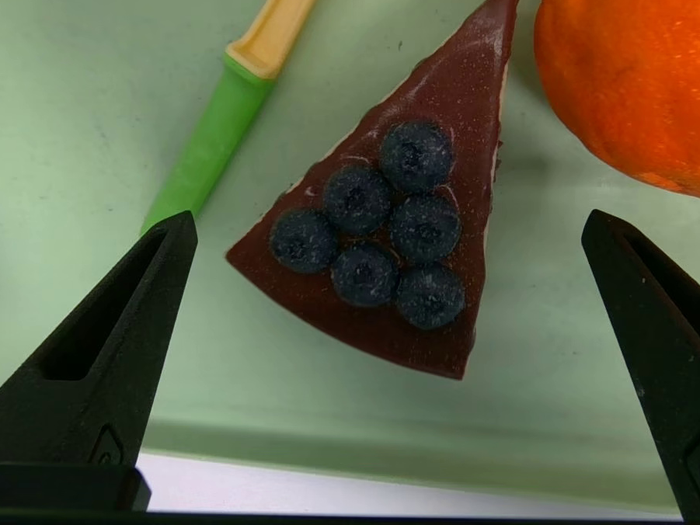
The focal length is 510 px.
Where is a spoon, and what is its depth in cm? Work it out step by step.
Position in the image: (217, 130)
Edges: (215, 88), (259, 110)
Size in pixels = sqrt((259 - 215)^2 + (110 - 88)^2) = 49 px
Real size ≈ 1.4 cm
Distance = focal length * real size / size in pixels = 510 * 1.4 / 49 = 14.6 cm
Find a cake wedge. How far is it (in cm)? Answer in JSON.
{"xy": [395, 238], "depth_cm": 11.4}
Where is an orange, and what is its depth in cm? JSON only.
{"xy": [690, 74], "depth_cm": 7.5}
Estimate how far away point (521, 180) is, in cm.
15.1
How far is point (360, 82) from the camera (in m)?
0.152
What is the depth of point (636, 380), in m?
0.095
